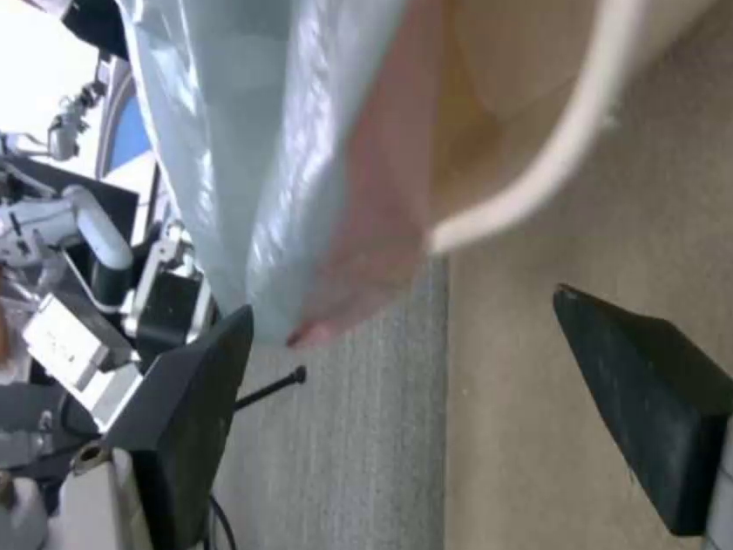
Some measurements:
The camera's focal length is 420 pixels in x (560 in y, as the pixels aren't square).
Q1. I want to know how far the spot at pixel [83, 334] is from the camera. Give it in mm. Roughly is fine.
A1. Close to 224 millimetres.

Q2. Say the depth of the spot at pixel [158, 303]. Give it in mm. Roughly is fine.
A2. 238 millimetres from the camera.

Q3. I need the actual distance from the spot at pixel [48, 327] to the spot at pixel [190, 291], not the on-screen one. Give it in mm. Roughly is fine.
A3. It comes to 70 millimetres.

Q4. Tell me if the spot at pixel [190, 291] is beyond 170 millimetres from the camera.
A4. yes

